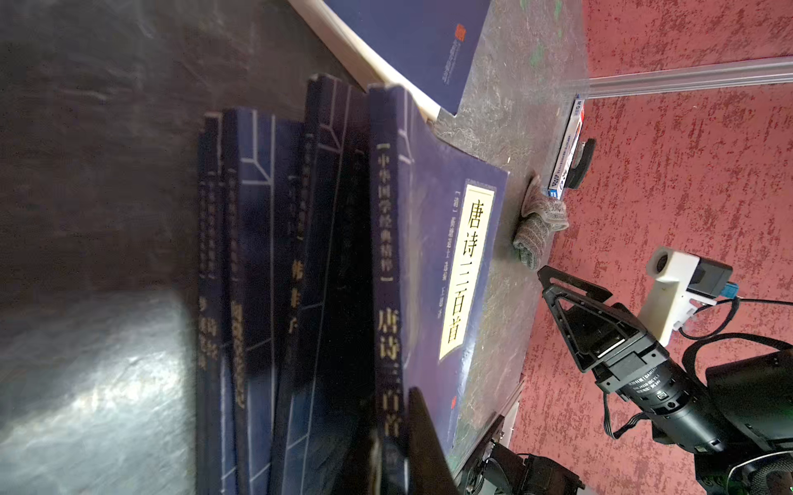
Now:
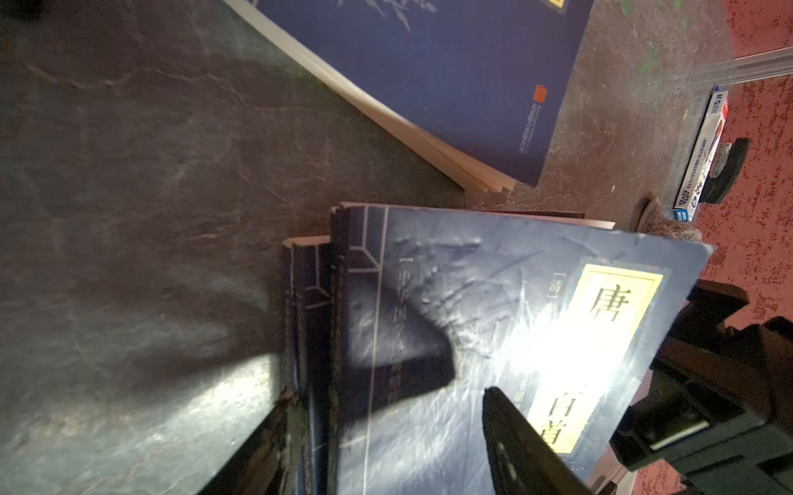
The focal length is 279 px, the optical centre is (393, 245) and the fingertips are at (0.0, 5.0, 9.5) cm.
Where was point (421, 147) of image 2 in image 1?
[353, 62]
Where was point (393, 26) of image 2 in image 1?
out of view
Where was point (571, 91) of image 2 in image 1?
[480, 60]
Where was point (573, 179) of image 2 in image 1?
[480, 142]
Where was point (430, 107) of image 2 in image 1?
[364, 16]
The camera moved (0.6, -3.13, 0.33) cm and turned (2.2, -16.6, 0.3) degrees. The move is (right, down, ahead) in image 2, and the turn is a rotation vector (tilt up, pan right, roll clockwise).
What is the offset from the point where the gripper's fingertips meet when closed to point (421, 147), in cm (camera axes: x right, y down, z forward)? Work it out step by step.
Match in image 1: (353, 62)
Lens distortion: small, but non-square pixels can throw off triangulation
Estimated depth ~ 12.5 cm
Right of the camera ~ 1.3 cm
Down from the camera ~ -4.1 cm
From the fingertips = (right, down, depth) - fingertips = (1.3, -4.1, 12.5) - (0.0, 5.0, 9.5) = (1.3, -9.1, 3.0) cm
Between the fingers? no
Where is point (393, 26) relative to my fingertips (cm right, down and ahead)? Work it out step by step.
Match in image 1: out of view, so can't triangulate
Estimated depth ~ 10.4 cm
Right of the camera ~ 0.0 cm
Down from the camera ~ -7.7 cm
From the fingertips = (right, down, depth) - fingertips = (0.0, -7.7, 10.4) - (0.0, 5.0, 9.5) = (0.0, -12.7, 0.9) cm
Between the fingers? no
